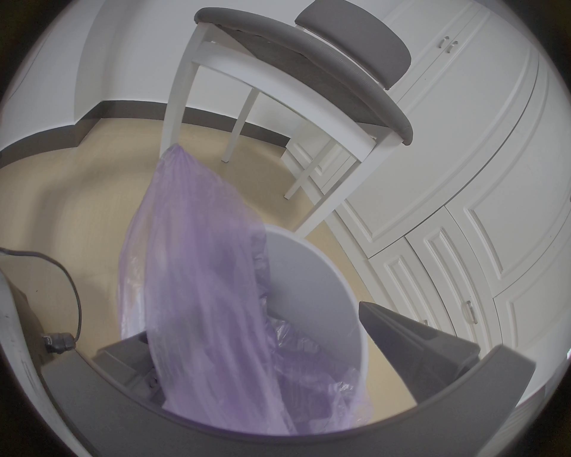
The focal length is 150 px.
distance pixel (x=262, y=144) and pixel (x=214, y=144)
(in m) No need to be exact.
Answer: 0.39
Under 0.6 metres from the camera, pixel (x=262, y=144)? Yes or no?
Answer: no
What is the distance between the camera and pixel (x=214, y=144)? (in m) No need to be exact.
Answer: 0.67
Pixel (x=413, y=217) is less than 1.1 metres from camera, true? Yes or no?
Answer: yes
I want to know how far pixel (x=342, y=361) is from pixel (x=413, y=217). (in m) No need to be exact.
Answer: 0.55
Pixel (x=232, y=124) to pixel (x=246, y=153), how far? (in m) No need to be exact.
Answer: 0.23
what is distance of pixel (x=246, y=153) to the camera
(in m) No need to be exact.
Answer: 0.77
